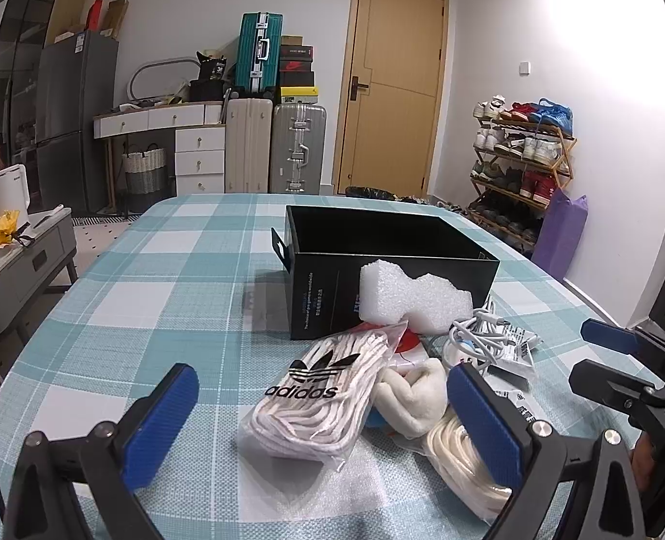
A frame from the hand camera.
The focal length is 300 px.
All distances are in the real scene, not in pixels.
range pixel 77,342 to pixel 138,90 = 2.403 meters
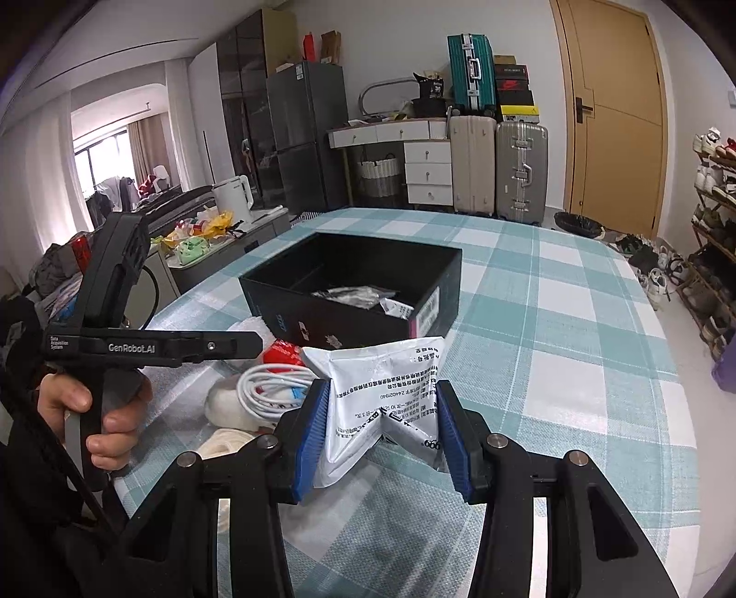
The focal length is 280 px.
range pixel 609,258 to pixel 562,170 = 1.928 meters
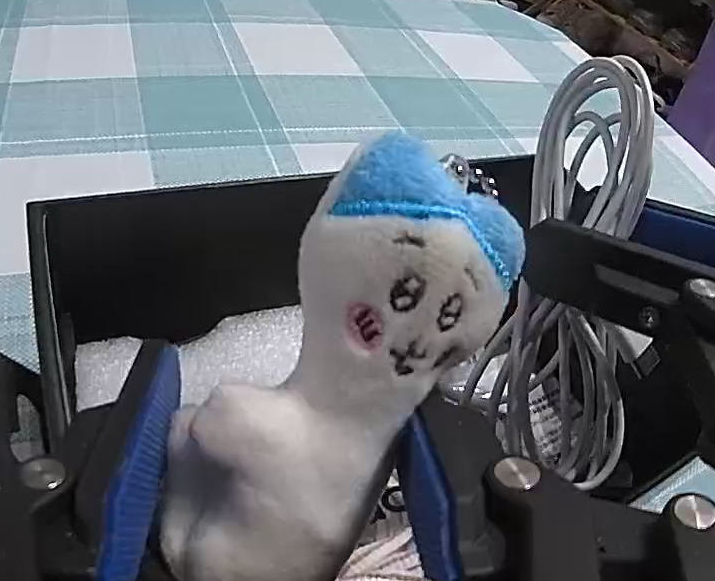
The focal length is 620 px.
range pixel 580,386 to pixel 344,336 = 0.106 meters
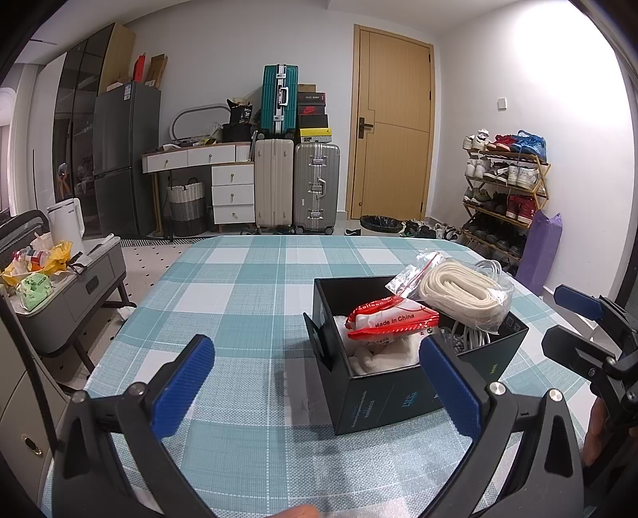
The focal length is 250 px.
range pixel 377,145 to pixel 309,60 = 1.094 meters
